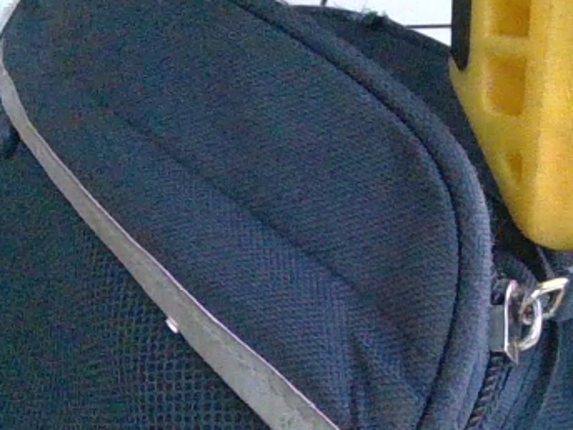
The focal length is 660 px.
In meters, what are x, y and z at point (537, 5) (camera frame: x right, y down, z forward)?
(0.040, -0.034, 0.104)

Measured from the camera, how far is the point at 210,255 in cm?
12.4

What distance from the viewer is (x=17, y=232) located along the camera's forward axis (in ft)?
0.62

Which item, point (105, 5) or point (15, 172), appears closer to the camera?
point (105, 5)

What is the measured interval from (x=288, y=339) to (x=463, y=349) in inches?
1.16

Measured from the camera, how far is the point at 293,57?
0.400 ft

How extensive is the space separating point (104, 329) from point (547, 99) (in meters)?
0.10

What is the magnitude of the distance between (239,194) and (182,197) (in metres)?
0.01

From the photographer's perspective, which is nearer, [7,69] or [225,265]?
[225,265]

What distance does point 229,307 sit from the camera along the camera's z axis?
117 millimetres

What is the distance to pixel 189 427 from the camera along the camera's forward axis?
12.4 centimetres

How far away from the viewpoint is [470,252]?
0.314 feet

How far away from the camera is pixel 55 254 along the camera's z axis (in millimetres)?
172

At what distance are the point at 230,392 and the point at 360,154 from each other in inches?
1.91

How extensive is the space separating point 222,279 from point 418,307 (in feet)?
0.13

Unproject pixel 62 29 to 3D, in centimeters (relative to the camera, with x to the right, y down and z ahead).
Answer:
(-5.6, -4.7, 18.0)

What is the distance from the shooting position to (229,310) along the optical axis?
0.383ft

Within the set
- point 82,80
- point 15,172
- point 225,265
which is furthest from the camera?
point 15,172

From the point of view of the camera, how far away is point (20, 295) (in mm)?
179

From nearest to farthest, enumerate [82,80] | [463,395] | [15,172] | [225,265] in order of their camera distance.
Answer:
[463,395] < [225,265] < [82,80] < [15,172]

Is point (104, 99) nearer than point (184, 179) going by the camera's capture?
No

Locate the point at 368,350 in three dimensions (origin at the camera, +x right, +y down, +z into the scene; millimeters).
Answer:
(13, 21, 102)
